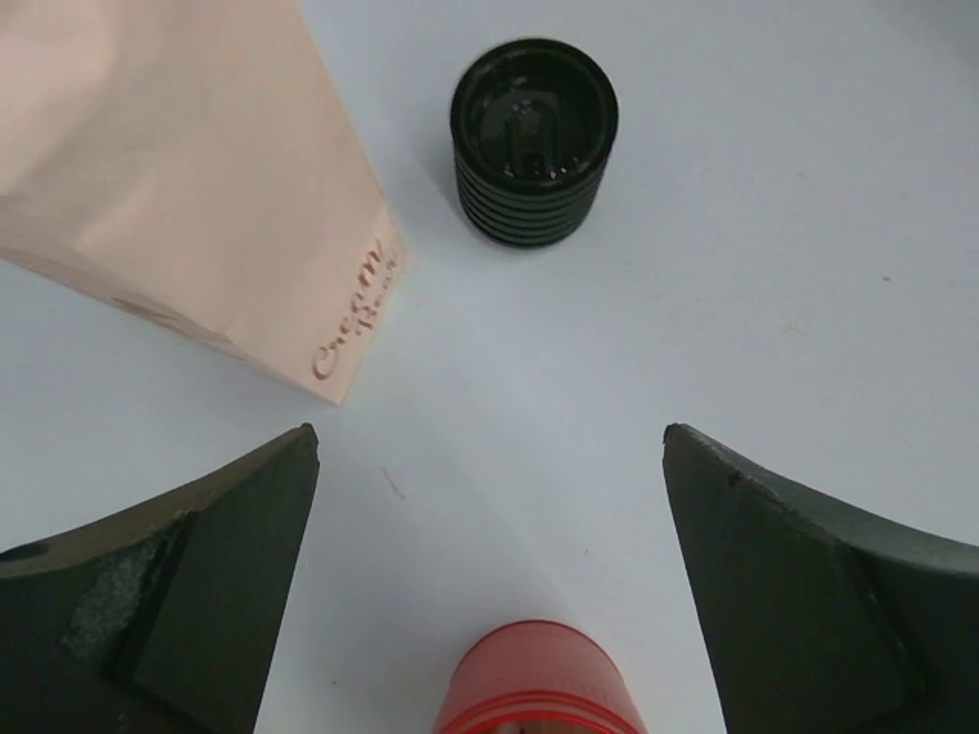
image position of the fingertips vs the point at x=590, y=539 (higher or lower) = higher
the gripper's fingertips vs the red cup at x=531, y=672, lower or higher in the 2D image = higher
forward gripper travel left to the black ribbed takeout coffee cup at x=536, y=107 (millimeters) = 242
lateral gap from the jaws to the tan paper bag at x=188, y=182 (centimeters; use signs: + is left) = +9
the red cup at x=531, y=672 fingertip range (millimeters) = 144
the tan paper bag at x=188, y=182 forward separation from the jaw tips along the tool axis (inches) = 3
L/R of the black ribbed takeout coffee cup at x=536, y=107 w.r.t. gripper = right
